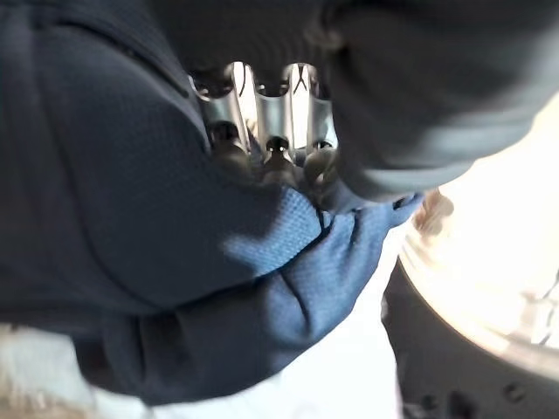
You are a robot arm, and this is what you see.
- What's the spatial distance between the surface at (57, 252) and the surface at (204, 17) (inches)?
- Around 3.8 in.
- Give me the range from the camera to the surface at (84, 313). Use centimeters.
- Around 11.5 cm.
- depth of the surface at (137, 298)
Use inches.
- Around 4.0 in.
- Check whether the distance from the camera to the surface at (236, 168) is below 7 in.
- Yes.
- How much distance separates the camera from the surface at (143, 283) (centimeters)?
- Around 10.0 cm.
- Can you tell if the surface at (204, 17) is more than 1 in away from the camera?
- Yes.
